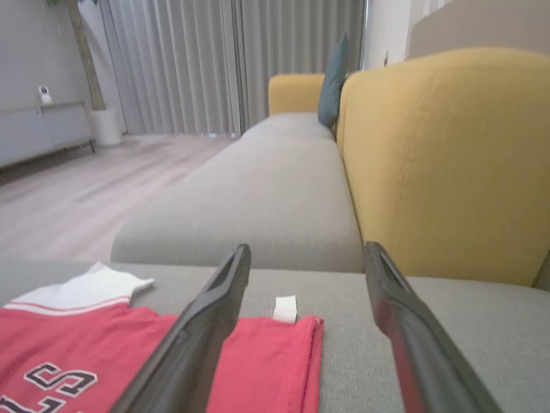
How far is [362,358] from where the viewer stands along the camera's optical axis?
262 millimetres

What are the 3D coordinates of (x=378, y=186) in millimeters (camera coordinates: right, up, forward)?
(193, 37, 514)

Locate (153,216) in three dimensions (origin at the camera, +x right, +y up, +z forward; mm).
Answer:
(-278, -24, 678)

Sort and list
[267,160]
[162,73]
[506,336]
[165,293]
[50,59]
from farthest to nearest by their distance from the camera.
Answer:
[162,73], [50,59], [267,160], [165,293], [506,336]

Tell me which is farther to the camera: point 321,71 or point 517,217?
point 321,71

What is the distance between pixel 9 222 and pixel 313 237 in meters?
1.77

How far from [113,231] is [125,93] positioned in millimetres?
3056

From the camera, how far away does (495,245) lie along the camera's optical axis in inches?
17.25

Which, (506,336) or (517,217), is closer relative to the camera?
(506,336)

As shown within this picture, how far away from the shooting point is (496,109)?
0.37 m

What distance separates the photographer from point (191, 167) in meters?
2.39

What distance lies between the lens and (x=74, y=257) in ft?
3.96

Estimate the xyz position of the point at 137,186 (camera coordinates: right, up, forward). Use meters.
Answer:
(-0.924, 0.133, 2.014)

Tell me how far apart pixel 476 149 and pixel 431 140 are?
6.6cm

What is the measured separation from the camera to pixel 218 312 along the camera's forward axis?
3.10 inches

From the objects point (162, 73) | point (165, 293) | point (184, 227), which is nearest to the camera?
point (165, 293)

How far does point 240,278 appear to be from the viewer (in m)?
0.09

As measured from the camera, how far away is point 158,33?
11.481ft

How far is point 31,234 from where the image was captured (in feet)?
4.64

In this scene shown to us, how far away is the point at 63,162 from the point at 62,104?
1.624ft

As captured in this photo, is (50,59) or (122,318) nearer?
(122,318)

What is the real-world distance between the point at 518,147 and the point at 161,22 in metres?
4.01

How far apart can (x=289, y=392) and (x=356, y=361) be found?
7.4 cm
